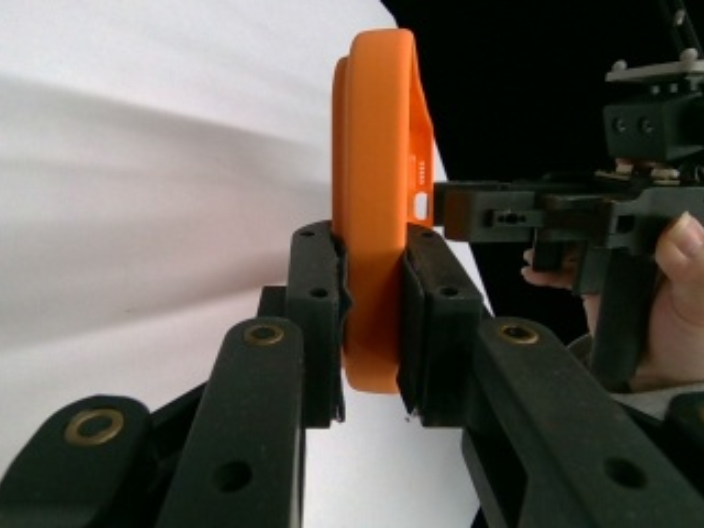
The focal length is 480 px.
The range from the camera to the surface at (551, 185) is 25.2 cm.
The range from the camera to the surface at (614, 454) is 5.2 cm.
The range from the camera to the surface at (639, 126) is 24.1 cm.
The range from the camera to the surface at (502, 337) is 7.5 cm.
